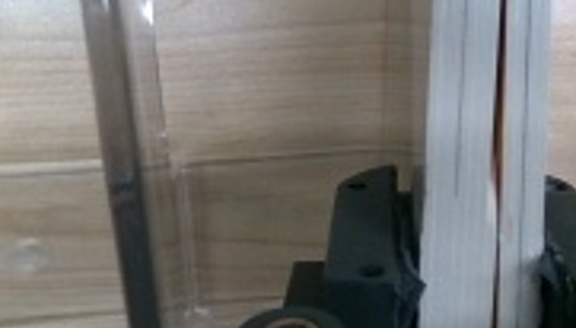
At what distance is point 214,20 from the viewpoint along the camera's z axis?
0.19 m

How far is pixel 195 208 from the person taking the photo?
0.649ft

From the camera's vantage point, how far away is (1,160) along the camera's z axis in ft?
0.63

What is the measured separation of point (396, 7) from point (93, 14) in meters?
0.08

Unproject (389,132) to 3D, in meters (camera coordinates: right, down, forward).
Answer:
(0.030, -0.009, 0.202)

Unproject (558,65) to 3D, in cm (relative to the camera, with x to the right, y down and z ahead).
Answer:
(8.3, -3.1, 20.6)

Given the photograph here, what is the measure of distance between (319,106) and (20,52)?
3.09 inches

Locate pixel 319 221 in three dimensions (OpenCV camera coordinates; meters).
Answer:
(0.010, 0.017, 0.202)

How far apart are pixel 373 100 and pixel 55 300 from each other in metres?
0.10

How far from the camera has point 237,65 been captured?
0.642ft

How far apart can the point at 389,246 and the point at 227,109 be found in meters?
0.11

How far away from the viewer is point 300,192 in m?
0.20

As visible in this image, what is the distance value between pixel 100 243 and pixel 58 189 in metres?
0.02

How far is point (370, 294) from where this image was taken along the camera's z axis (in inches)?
3.16

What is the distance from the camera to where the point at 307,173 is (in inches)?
7.90

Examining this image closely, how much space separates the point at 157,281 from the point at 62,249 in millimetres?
26

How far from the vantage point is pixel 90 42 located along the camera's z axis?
0.627 ft

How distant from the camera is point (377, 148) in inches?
7.95
